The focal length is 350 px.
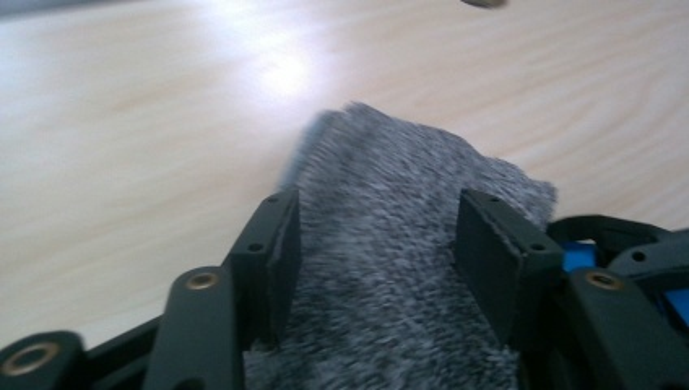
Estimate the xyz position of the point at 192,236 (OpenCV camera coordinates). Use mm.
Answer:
(-64, 17, 147)

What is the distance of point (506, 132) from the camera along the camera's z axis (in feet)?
0.659

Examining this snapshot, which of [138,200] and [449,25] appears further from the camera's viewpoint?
[449,25]

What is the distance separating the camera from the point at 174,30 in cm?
23.1

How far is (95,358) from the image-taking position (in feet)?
0.187

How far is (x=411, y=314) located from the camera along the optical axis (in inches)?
3.94

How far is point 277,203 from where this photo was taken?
0.093 m

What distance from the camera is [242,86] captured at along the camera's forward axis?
0.667ft

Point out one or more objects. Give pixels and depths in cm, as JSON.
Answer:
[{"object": "cloth", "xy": [390, 187], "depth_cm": 13.7}]

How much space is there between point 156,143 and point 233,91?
5.2 cm

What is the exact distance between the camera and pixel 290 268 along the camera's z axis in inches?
3.28

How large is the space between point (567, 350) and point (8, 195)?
0.679 feet

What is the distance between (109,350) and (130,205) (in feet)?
0.365

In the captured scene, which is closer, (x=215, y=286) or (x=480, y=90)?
(x=215, y=286)

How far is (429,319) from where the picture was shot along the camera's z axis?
0.325 ft

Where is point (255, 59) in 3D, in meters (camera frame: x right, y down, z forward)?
(-0.056, -0.085, 0.220)

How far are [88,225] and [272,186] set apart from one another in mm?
78

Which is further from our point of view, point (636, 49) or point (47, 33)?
point (636, 49)
